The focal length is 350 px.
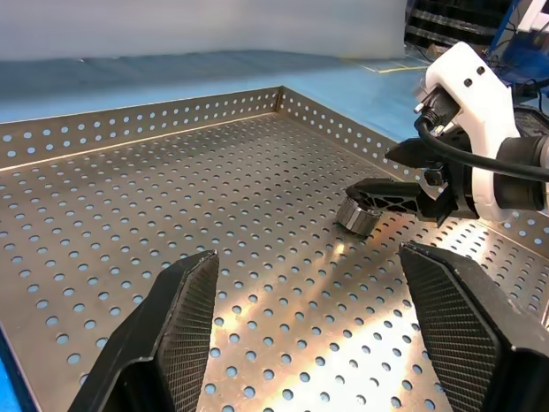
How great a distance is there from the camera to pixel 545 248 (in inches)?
13.00

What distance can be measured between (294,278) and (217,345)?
0.081 metres

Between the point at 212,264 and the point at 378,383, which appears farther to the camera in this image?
the point at 378,383

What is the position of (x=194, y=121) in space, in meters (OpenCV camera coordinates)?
(-0.093, -0.096, 0.394)

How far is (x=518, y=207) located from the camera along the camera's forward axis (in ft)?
0.729

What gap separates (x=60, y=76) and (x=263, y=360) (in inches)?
17.37

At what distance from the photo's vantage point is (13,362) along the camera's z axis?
17.3cm

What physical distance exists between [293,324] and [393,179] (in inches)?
9.47

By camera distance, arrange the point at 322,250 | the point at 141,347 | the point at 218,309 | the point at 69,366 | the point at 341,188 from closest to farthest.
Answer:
1. the point at 141,347
2. the point at 69,366
3. the point at 218,309
4. the point at 322,250
5. the point at 341,188

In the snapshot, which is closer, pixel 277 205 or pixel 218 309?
pixel 218 309

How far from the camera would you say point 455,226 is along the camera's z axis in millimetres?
346

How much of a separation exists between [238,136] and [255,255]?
181mm

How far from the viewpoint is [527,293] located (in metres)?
0.290

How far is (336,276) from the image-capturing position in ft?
0.881

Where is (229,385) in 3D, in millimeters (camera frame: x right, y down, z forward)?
(-25, 99, 187)

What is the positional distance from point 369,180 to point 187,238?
0.161 meters

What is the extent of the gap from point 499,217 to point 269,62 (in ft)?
1.830

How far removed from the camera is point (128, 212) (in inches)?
11.12

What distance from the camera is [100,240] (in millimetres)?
252

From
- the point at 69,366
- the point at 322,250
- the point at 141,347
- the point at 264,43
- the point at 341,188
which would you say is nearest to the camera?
the point at 141,347

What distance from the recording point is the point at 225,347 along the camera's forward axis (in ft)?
0.671

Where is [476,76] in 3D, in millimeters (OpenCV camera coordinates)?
(124, -80, 212)

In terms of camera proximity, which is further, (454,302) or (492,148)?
(492,148)
